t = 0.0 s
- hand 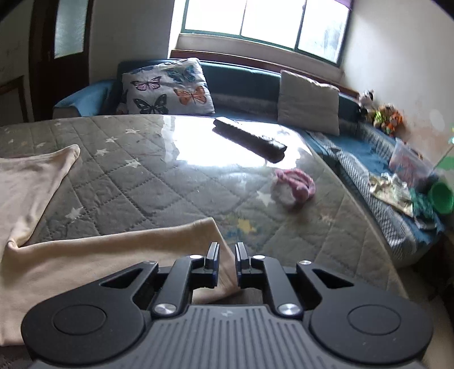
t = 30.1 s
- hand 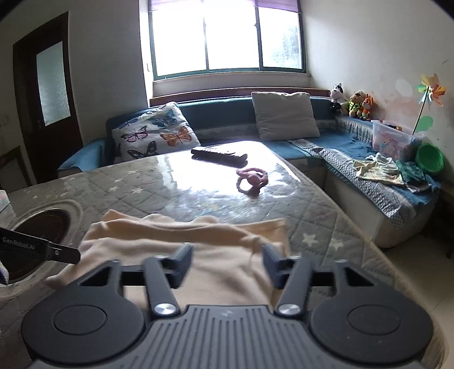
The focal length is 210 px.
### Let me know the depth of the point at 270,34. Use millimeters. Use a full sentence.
The camera's distance to the point at 270,34 comes out to 2158 millimeters.

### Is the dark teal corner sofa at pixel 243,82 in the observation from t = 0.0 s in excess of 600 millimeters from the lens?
yes

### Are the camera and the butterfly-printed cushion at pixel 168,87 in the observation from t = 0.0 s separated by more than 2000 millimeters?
no

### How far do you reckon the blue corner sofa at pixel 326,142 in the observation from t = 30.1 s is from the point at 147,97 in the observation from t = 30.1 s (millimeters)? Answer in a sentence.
The real-world distance between the blue corner sofa at pixel 326,142 in the observation from t = 30.1 s and the point at 147,97 in the observation from t = 30.1 s is approximately 1678 millimeters.

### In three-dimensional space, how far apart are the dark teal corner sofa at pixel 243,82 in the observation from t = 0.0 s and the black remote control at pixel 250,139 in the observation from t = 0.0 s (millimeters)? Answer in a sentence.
The Euclidean distance from the dark teal corner sofa at pixel 243,82 in the observation from t = 0.0 s to the black remote control at pixel 250,139 in the observation from t = 0.0 s measures 1412 millimeters.

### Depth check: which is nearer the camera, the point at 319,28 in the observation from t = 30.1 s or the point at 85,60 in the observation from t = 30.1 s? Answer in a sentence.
Out of the point at 319,28 in the observation from t = 30.1 s and the point at 85,60 in the observation from t = 30.1 s, closest to the camera is the point at 85,60 in the observation from t = 30.1 s.

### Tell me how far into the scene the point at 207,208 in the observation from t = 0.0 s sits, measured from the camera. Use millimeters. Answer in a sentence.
The distance between the lens and the point at 207,208 in the observation from t = 0.0 s is 240 millimeters.

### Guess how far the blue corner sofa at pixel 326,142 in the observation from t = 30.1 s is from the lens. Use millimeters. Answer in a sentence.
Seen from the camera, the blue corner sofa at pixel 326,142 in the observation from t = 30.1 s lies at a depth of 1616 millimeters.

